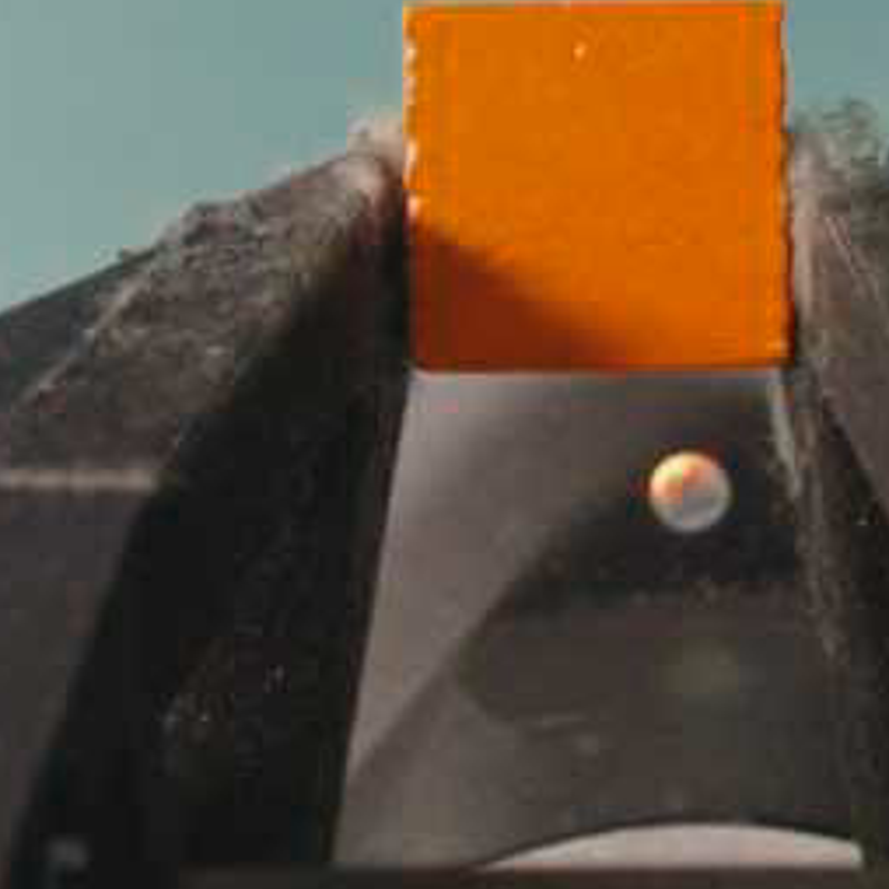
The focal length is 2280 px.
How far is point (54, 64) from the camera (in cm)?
32.4
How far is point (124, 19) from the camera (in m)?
0.324
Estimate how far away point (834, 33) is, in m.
0.322
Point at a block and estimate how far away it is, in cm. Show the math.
Position in the image: (596, 155)
Opposite edges: (407, 189), (785, 181)
Apparent size = √((785 − 407)² + (189 − 181)²) = 378 px
Physical size ≈ 2.5 cm
Distance = focal length × physical size / apparent size = 2280 × 2.5 / 378 = 15.1 cm
